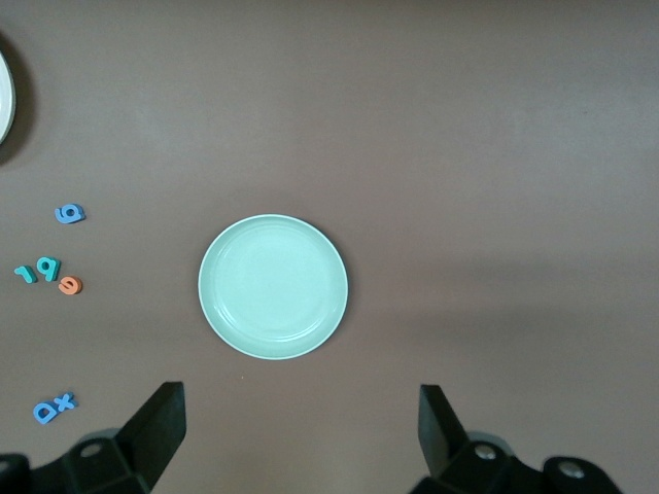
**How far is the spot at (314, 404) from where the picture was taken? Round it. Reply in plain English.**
The spot at (314, 404) lies at roughly 58 cm from the camera.

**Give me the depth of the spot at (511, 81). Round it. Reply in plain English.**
The distance from the camera to the spot at (511, 81) is 50 cm.

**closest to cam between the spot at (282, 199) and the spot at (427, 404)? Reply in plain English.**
Of the spot at (282, 199) and the spot at (427, 404), nearest the camera position is the spot at (427, 404).

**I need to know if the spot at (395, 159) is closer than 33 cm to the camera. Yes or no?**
no

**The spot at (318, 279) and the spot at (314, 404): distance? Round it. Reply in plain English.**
The vector from the spot at (318, 279) to the spot at (314, 404) has a length of 19 cm.

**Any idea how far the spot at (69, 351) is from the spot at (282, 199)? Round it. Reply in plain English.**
Taking depth into account, the spot at (69, 351) and the spot at (282, 199) are 39 cm apart.

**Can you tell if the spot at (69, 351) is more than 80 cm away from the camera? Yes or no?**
no

